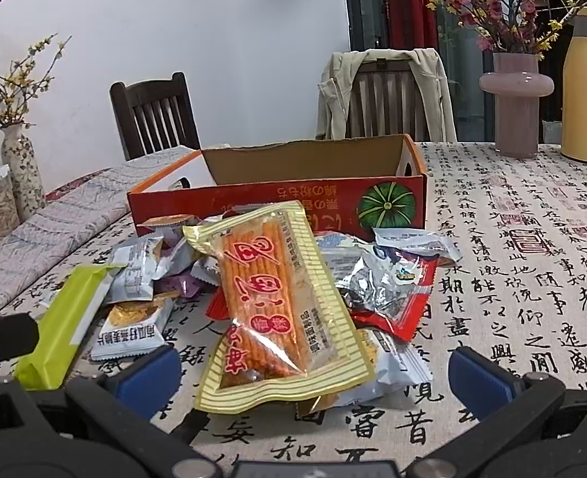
How far does the camera sit from the spot at x=76, y=334?
A) 10.8 inches B) 5.2 inches
A) 10.8 inches
how far past the spot at x=184, y=416 is the spot at x=68, y=205, depth-wise
A) 3.6 inches B) 16.5 inches C) 1.7 inches D) 7.7 inches
B) 16.5 inches
What is the depth value of the spot at x=123, y=293?
A) 7.1 inches B) 13.1 inches C) 3.9 inches
B) 13.1 inches
When you look at this picture and think about how far things are from the camera, which would you say is nearer, the spot at x=179, y=106 or the spot at x=270, y=337?
A) the spot at x=270, y=337 B) the spot at x=179, y=106
A) the spot at x=270, y=337
What's the depth of the spot at x=193, y=313 in this frame?
A) 26.7 inches B) 13.1 inches
B) 13.1 inches
